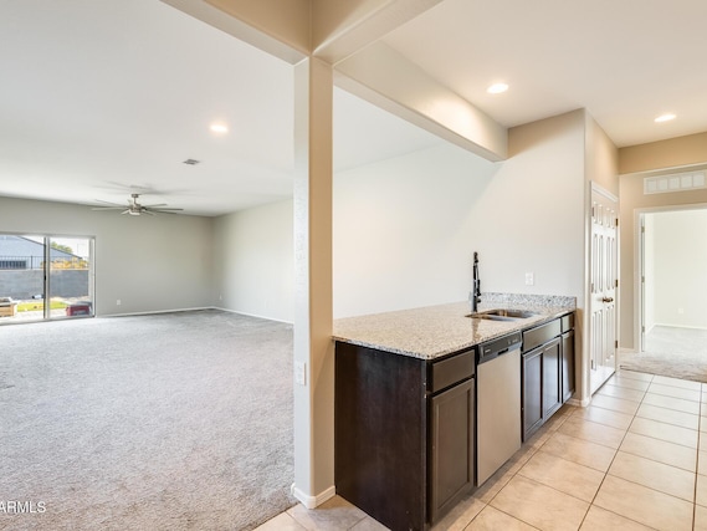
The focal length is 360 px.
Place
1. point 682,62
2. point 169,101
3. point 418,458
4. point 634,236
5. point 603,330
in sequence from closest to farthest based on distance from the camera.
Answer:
point 418,458
point 682,62
point 169,101
point 603,330
point 634,236

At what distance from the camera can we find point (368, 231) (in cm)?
504

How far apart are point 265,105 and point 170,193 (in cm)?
482

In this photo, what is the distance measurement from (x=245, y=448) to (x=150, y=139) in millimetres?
3465

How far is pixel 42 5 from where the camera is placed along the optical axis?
6.53 feet

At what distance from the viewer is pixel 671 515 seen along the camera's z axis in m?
1.86

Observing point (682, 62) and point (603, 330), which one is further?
point (603, 330)

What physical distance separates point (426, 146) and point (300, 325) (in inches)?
121

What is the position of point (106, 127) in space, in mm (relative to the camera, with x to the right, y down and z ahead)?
(-2533, -1414, 3735)

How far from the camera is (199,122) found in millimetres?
3631

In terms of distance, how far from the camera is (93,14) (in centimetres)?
206

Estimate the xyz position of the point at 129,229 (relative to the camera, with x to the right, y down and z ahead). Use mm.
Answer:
(-5660, -914, 9224)

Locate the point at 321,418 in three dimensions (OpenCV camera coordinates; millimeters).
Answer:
(-180, 851, 2025)

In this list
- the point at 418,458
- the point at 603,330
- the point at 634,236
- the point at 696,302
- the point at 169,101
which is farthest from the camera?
the point at 696,302

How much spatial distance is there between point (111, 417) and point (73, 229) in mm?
7181

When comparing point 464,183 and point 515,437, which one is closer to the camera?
point 515,437

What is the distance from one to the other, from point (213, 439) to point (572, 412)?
304 centimetres

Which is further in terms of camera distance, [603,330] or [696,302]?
[696,302]

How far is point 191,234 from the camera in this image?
33.9 feet

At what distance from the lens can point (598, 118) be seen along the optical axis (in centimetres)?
353

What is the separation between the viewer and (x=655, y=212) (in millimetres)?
4995

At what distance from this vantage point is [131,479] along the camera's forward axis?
88.1 inches

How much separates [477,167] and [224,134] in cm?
278
